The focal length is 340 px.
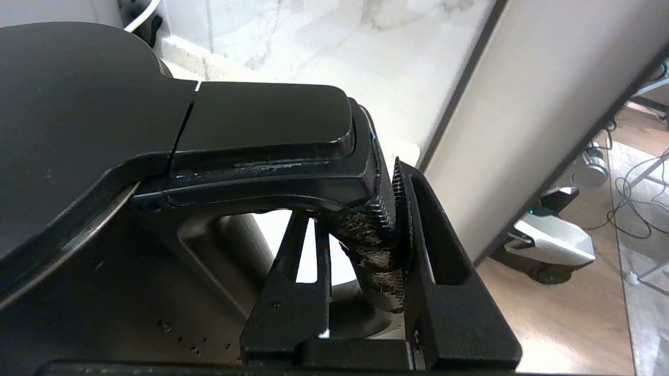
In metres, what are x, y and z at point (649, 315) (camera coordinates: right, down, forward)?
(1.277, 0.518, 1.347)

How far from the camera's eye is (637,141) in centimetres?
207.0

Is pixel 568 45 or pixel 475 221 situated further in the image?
pixel 475 221

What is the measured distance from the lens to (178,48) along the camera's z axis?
549 mm

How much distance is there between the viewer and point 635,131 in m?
2.137

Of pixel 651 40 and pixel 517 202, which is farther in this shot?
pixel 517 202

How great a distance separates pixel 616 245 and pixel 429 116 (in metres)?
1.697

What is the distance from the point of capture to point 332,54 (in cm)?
45.2

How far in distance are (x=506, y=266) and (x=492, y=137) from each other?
1.162 m

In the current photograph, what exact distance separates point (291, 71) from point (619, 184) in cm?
206.9

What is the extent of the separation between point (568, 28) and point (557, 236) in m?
1.197

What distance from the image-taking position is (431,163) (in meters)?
0.491

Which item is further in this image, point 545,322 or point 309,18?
point 545,322

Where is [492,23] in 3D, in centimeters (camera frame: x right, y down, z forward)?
(16.1, -17.1, 34.3)

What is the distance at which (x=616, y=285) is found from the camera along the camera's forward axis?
1430 millimetres

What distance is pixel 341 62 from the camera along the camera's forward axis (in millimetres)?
455

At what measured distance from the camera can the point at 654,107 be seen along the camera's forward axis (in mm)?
2237

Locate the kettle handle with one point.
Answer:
(366,235)
